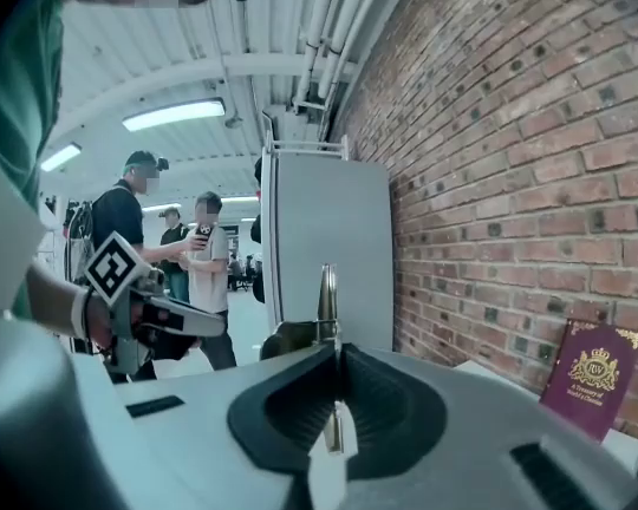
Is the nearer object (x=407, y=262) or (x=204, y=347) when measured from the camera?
(x=407, y=262)

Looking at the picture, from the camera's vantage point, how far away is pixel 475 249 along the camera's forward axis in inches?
15.90

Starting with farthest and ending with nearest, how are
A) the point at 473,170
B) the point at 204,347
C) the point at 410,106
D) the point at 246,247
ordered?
the point at 246,247 > the point at 204,347 > the point at 410,106 > the point at 473,170

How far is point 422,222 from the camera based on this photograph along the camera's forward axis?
0.632 meters

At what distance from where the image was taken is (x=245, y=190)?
179.32 inches

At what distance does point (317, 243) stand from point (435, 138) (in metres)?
0.604

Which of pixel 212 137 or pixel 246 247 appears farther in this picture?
pixel 246 247

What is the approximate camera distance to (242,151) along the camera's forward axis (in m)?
2.899

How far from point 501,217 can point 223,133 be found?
10.907ft

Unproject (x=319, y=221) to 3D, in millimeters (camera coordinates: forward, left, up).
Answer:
(693, -1, 132)

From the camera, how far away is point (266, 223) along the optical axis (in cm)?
65.1

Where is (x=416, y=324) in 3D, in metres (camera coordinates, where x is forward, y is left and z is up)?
(0.682, -0.424, -0.307)

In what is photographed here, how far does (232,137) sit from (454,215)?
321.8cm

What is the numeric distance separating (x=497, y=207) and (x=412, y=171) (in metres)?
0.416

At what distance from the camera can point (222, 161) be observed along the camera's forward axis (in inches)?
118.20

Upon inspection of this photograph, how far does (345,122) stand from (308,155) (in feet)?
2.066

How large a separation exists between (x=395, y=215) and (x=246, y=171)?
12.418ft

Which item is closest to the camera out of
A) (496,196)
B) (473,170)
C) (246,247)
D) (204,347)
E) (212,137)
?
(496,196)

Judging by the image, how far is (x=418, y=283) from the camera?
2.193ft

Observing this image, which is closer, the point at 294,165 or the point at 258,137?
the point at 294,165

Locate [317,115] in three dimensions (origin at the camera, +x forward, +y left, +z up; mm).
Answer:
(1701, 55, 1557)

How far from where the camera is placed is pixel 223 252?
120.0 centimetres

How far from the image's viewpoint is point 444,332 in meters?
0.517
